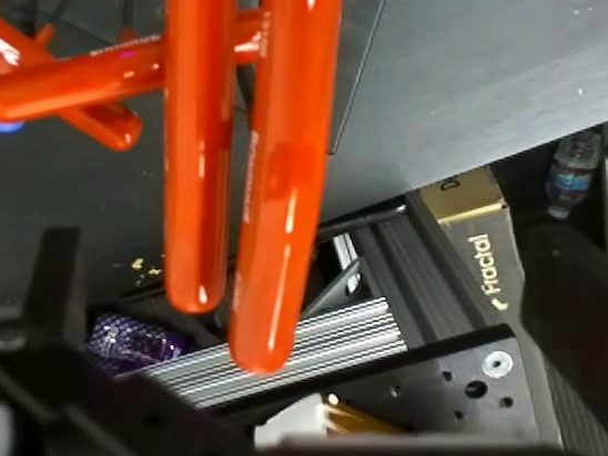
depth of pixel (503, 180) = 142.3 centimetres
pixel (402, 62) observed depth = 45.9 centimetres
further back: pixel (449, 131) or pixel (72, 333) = pixel (449, 131)
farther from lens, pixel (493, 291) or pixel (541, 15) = pixel (493, 291)
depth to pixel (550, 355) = 16.2 centimetres
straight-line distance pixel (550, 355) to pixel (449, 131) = 33.1 centimetres
